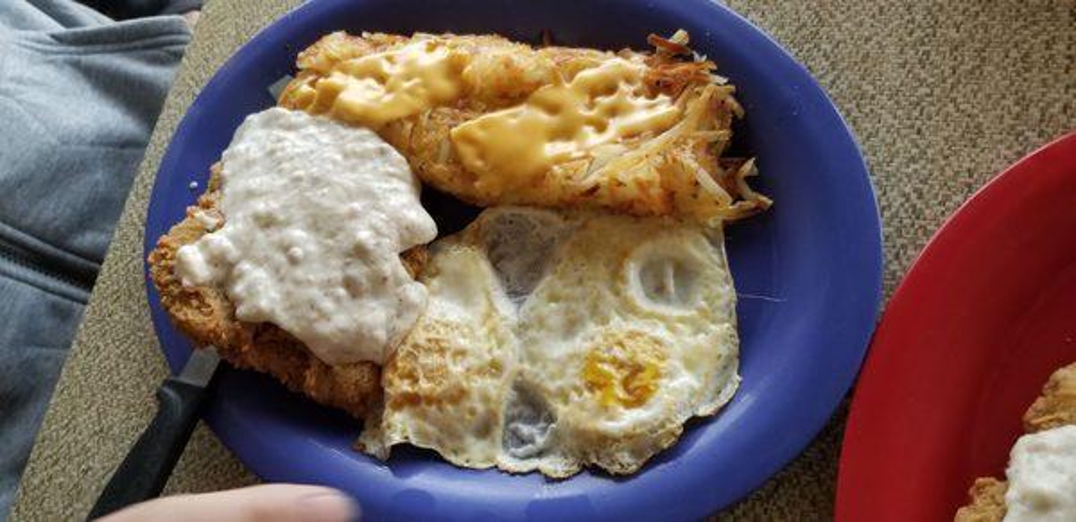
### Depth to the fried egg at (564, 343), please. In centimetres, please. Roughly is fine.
56 centimetres.

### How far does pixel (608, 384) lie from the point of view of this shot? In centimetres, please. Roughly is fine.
54 centimetres.

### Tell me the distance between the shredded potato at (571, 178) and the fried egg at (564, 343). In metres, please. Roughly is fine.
0.06 metres.

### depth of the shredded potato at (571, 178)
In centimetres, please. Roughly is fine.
57 centimetres.

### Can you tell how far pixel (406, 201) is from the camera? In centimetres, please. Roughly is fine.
58 centimetres.

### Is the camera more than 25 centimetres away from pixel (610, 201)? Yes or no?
Yes.

